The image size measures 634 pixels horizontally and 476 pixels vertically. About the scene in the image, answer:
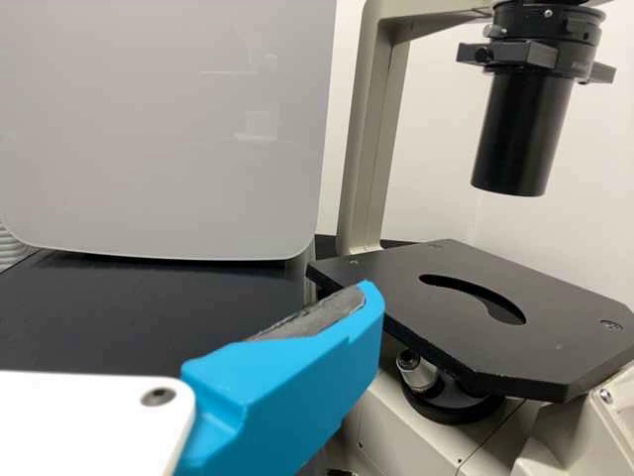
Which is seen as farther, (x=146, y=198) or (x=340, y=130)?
(x=340, y=130)

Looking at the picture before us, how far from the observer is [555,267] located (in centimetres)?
74.9

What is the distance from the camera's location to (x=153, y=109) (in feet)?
1.388

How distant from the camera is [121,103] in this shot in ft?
1.381

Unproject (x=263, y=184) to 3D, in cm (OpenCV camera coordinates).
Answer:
(-5.4, -5.3, 44.9)

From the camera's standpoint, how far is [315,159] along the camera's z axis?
0.439m

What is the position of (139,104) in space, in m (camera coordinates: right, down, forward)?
(-0.166, -0.124, 0.421)

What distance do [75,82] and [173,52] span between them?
0.097 m

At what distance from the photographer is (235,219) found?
0.464 m

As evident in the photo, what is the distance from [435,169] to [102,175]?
56.5cm

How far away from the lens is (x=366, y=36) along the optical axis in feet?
1.306

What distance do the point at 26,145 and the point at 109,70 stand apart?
11.4cm

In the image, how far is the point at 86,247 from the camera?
18.72 inches

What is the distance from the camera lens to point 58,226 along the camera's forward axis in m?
0.466

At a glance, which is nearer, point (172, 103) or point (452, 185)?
point (172, 103)

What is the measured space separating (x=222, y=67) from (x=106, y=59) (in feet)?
0.342

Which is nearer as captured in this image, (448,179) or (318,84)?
(318,84)

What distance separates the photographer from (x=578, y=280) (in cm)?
73.0

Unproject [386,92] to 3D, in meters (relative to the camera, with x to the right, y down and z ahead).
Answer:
(0.066, -0.137, 0.424)

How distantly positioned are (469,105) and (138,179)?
0.567 meters

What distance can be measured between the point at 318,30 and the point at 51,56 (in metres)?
0.243
